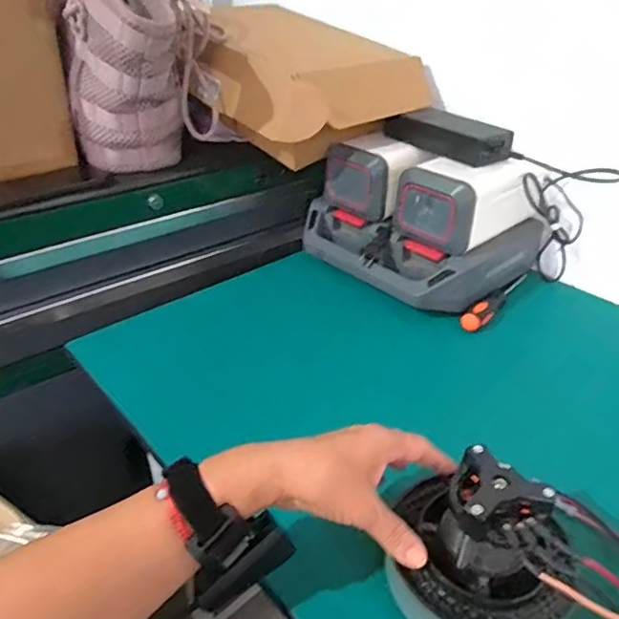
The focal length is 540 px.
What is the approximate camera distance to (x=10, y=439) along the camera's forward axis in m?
0.726

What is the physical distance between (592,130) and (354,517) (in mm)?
1412

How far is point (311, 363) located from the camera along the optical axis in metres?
0.751

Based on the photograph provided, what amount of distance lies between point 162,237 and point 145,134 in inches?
5.52

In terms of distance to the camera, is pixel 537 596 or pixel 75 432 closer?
pixel 537 596

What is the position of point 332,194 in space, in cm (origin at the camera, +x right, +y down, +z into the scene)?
(3.4, -16.9, 79.3)

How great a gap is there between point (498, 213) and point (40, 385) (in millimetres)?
639

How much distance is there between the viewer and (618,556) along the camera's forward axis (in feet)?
1.383

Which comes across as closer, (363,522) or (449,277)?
(363,522)

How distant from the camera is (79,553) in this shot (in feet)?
0.991

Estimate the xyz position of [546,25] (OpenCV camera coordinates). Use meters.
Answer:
(0.584, -0.699, 1.333)

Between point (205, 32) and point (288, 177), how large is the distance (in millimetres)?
238

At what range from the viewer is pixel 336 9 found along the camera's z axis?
1.397 m

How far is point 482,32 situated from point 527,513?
140.8 cm

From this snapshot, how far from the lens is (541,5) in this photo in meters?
1.316

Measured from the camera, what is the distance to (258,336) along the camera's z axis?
2.428ft

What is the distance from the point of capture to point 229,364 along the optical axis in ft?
2.419

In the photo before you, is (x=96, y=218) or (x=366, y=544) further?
(x=96, y=218)

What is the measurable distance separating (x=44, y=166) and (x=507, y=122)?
1.295m

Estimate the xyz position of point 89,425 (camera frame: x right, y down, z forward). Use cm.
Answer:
(-30.9, 16.3, 75.9)

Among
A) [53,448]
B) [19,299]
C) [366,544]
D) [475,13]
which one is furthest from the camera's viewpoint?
[475,13]

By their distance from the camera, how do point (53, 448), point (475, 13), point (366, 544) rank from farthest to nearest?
point (475, 13), point (53, 448), point (366, 544)

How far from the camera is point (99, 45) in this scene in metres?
0.655
